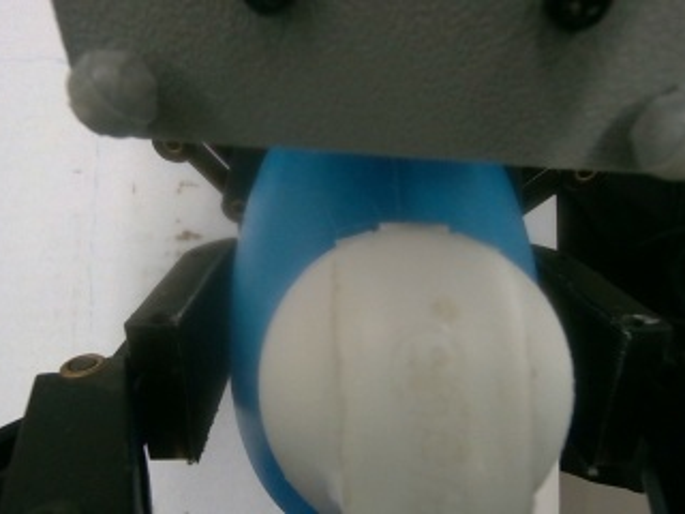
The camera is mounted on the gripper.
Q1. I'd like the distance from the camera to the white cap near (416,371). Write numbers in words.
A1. Five centimetres

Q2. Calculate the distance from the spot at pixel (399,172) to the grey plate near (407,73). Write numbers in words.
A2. Three centimetres

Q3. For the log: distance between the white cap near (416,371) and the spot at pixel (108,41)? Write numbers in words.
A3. Five centimetres

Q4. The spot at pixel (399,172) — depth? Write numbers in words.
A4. Nine centimetres

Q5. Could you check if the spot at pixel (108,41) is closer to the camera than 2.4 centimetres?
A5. No

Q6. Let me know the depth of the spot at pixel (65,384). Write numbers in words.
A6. Seven centimetres

